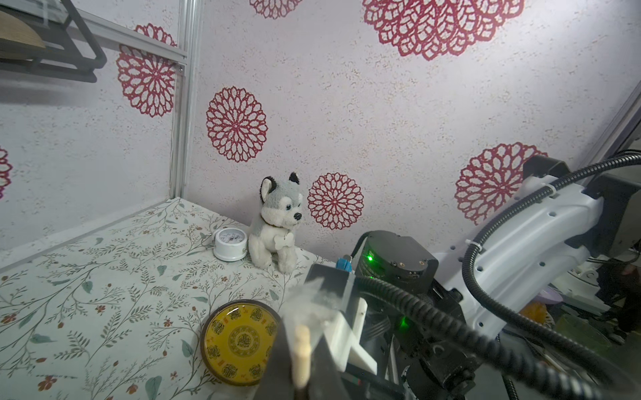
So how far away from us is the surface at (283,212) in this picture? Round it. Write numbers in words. Twenty inches
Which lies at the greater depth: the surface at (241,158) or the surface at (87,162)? The surface at (241,158)
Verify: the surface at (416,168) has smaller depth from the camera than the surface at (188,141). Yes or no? Yes
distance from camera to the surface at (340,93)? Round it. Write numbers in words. Twenty-three inches
